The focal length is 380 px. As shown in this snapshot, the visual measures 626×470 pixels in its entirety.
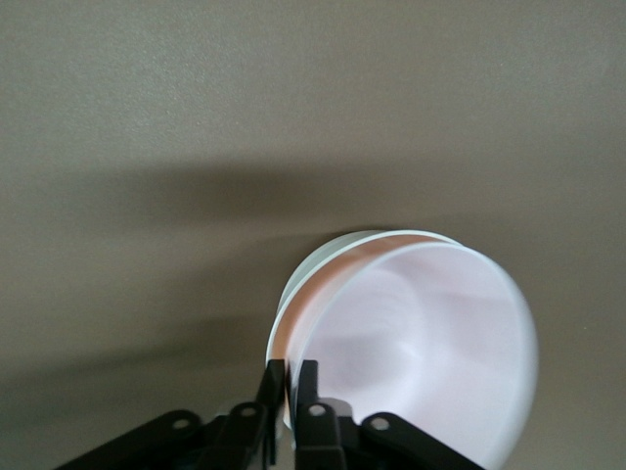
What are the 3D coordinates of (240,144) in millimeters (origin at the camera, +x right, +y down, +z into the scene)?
(-37, -46, 182)

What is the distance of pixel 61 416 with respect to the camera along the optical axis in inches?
7.67

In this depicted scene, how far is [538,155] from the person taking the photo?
0.224 m

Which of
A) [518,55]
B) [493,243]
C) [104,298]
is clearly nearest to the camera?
[104,298]

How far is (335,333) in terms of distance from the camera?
20.6cm

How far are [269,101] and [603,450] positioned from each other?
373 millimetres

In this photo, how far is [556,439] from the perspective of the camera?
11.48 inches

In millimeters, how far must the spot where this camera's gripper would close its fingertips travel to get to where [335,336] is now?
48

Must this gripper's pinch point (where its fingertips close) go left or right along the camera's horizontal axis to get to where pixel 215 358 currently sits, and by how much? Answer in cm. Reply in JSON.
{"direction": "left", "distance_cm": 4.5}

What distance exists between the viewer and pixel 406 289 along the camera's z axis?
208 millimetres

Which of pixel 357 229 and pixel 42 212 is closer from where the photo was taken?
pixel 42 212

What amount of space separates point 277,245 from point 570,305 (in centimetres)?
21.0

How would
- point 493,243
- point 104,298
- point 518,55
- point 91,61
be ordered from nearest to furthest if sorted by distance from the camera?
point 91,61
point 104,298
point 518,55
point 493,243

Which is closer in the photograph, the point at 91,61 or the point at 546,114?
the point at 91,61

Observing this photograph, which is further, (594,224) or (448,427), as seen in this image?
(594,224)

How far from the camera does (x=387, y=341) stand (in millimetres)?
214

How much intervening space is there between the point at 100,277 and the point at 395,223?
6.08 inches

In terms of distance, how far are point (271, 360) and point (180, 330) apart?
6.5 cm

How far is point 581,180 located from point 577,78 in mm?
61

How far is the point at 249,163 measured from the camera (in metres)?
0.186

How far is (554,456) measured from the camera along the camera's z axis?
0.296 metres

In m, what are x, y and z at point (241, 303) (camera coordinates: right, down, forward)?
(-0.040, 0.034, 0.203)

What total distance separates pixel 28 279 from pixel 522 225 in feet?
0.885

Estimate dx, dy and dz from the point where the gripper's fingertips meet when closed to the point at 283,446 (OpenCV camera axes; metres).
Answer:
(-0.010, 0.063, 0.064)

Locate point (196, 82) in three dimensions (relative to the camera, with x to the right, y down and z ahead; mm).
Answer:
(-54, -71, 171)

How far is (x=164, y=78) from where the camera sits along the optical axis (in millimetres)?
167

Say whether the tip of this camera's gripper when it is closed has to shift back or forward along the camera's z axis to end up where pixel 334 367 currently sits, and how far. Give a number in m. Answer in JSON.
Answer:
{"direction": "forward", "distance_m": 0.043}
